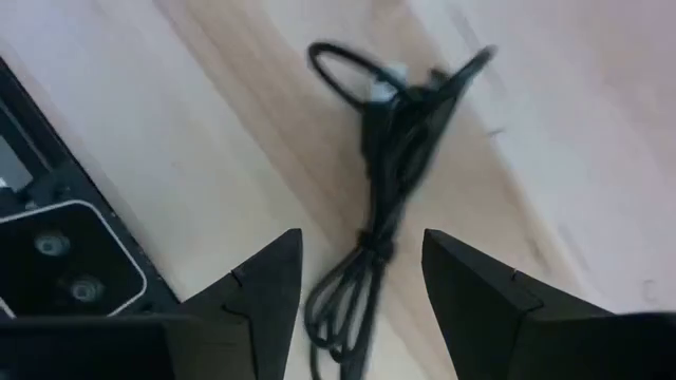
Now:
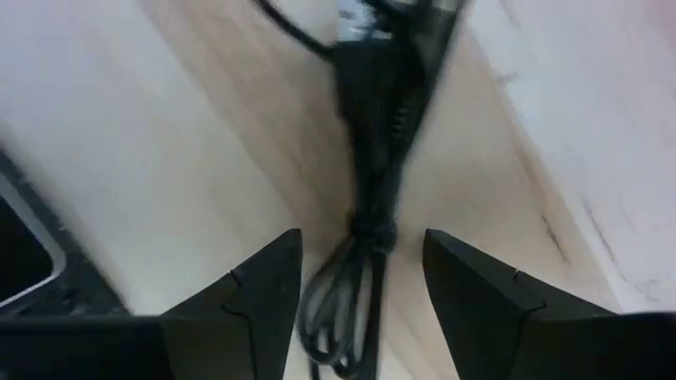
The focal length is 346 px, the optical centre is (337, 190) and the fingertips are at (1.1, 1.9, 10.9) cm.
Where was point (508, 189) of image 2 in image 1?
[500, 215]
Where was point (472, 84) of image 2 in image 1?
[469, 135]
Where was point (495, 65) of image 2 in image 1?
[487, 121]
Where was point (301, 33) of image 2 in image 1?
[345, 92]
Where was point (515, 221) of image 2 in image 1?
[507, 240]
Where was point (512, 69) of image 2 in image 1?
[500, 123]
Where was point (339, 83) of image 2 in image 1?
[363, 127]
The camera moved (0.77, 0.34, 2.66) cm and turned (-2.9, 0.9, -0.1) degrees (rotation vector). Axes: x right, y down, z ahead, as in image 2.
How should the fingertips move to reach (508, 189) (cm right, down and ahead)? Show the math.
Same point in image 1: (500, 215)
Lens distortion: small
Corrected for the turn = (500, 215) rotated by (2.9, -0.9, 0.1) degrees = (493, 198)
Disparity in x = 493 - 508 = -15 px
Pixels from centre = 493 - 337 = 156 px
Depth = (focal length · move right - pixels from centre · move ahead) / disparity = (346 · 0.77 - 156 · 2.66) / (-15) = (266.42 - 414.96) / (-15) = -148.54 / (-15) = 9.9 cm
Right of the camera = (x - centre x) · depth / focal length = (508 - 337) · 9.9 / 346 = 4.9 cm
Down from the camera = (y - centre y) · depth / focal length = (189 - 190) · 9.9 / 346 = 0.0 cm
From the fingertips = (right, down, depth) - fingertips = (4.9, 0.0, 9.9) - (1.1, 1.9, 10.9) = (3.8, -1.9, -1.0) cm
Between the fingers? no
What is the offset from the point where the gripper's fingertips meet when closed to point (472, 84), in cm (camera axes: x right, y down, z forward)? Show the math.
Same point in image 1: (469, 135)
Lens distortion: small
Corrected for the turn = (469, 135) rotated by (2.9, -0.9, 0.1) degrees = (464, 117)
Disparity in y = 117 - 84 = 33 px
Pixels from centre = 117 - 190 = -73 px
Depth = (focal length · move down - pixels from centre · move ahead) / disparity = (346 · 0.34 - (-73) · 2.66) / 33 = (117.64 - (-194.18)) / 33 = 311.82 / 33 = 9.4 cm
Right of the camera = (x - centre x) · depth / focal length = (472 - 337) · 9.4 / 346 = 3.7 cm
Down from the camera = (y - centre y) · depth / focal length = (84 - 190) · 9.4 / 346 = -2.9 cm
From the fingertips = (right, down, depth) - fingertips = (3.7, -2.9, 9.4) - (1.1, 1.9, 10.9) = (2.6, -4.8, -1.5) cm
Between the fingers? no
